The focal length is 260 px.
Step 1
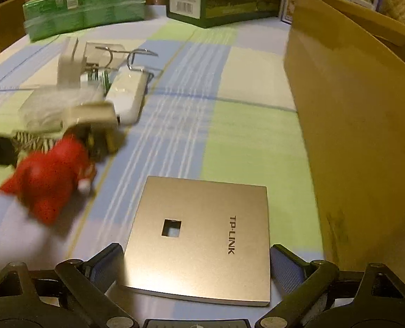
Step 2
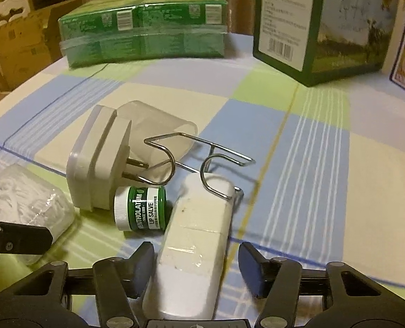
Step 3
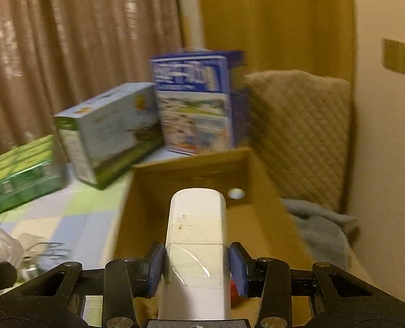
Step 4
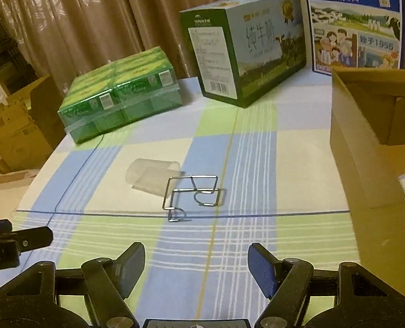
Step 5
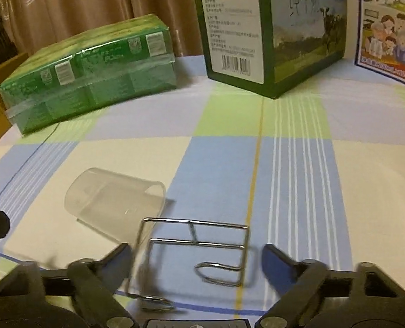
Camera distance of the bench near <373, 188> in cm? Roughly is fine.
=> 19
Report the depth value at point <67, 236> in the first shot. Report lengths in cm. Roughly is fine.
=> 16
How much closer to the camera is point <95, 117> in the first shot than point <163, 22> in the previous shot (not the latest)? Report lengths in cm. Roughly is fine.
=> 111
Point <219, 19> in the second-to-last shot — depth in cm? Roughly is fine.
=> 40
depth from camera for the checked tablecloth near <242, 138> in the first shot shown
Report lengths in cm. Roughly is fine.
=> 24
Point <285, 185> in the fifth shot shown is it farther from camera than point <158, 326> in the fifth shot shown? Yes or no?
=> Yes.
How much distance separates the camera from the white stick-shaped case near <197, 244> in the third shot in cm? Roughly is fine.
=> 14
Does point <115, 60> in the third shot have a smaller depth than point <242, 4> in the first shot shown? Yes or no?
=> No.
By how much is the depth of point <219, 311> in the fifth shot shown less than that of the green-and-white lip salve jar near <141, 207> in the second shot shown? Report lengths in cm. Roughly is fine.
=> 2
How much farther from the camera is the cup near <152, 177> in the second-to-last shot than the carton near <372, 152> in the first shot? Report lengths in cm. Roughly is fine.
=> 29
